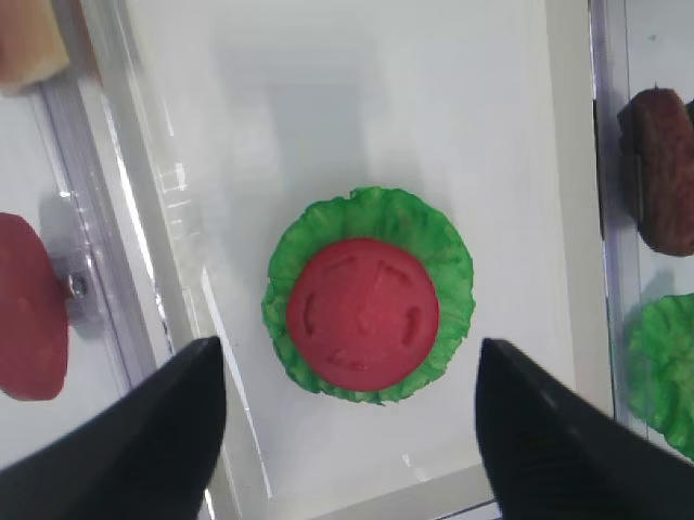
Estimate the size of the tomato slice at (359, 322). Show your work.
True size ≈ 7.9 cm
Opposite edges: (330, 381), (397, 248)
Size in pixels = √((397 − 330)² + (381 − 248)²) = 149 px
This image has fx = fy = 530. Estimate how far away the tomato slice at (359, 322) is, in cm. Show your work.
Depth = focal length × true size / size in pixels = 530 × 7.9 / 149 = 28.1 cm
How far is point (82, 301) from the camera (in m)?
0.272
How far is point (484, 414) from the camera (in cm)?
11.3
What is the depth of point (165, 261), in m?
0.279
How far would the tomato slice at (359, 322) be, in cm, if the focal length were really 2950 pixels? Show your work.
Depth = focal length × true size / size in pixels = 2950 × 7.9 / 149 = 156.4 cm
